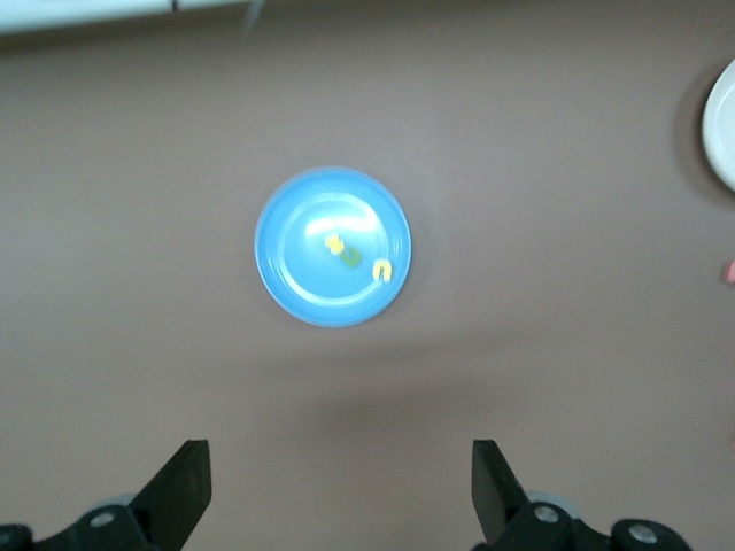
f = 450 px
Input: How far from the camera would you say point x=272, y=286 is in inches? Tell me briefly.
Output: Point x=272, y=286 is at a depth of 22.4in.
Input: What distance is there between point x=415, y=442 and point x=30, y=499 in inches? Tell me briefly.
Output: The distance from point x=415, y=442 to point x=30, y=499 is 21.2in.
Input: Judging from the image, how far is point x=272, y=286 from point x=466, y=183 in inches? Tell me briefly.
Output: A straight line from point x=272, y=286 to point x=466, y=183 would be 11.1in long.
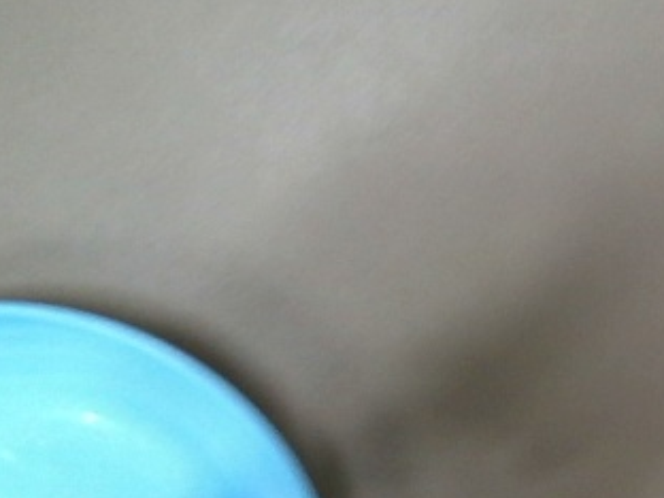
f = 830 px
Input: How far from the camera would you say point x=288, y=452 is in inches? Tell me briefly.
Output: Point x=288, y=452 is at a depth of 10.0in.
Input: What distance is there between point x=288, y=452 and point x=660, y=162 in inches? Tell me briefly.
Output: The distance from point x=288, y=452 to point x=660, y=162 is 6.0in.
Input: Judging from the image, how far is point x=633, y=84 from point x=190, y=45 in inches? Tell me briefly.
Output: A straight line from point x=633, y=84 to point x=190, y=45 would be 5.5in long.
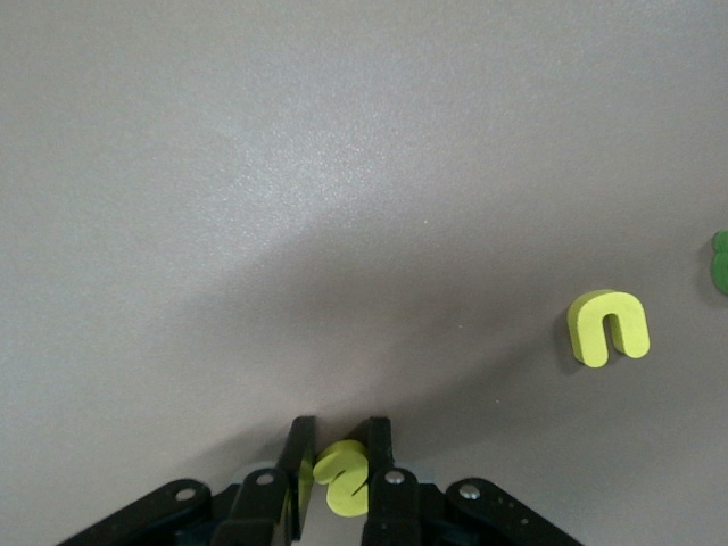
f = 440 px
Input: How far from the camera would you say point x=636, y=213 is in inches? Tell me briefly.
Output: Point x=636, y=213 is at a depth of 5.9in.
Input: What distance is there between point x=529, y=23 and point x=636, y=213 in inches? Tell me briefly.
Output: The distance from point x=529, y=23 to point x=636, y=213 is 2.9in.
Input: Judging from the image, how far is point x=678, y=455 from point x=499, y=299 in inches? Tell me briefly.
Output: A straight line from point x=678, y=455 to point x=499, y=299 would be 3.5in long.
